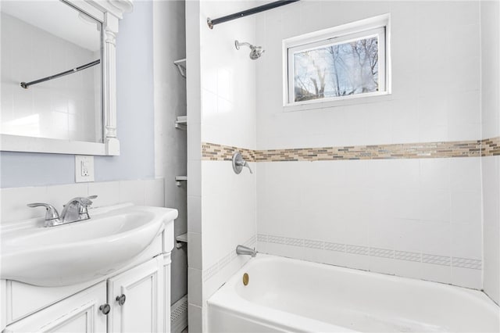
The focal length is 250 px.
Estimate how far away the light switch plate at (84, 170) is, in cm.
101.6
